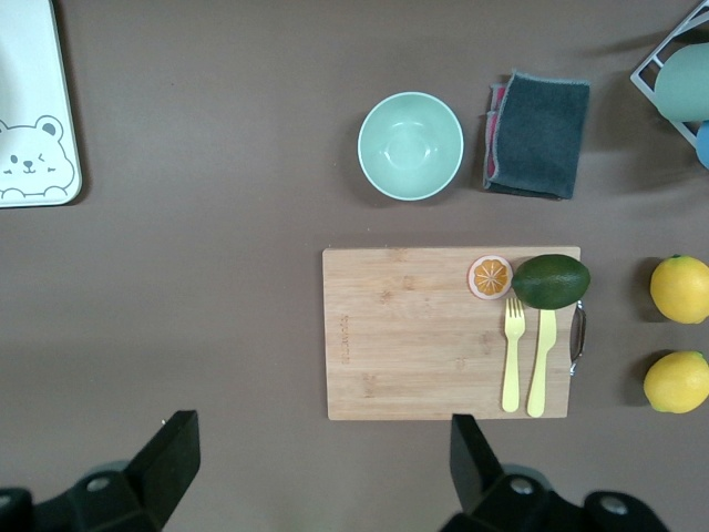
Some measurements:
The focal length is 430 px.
the wooden cutting board at (449,330) distance to camera (inches) = 22.3
the wooden cutting board at (449,330) sideways distance from gripper (inches) = 5.3 to the right
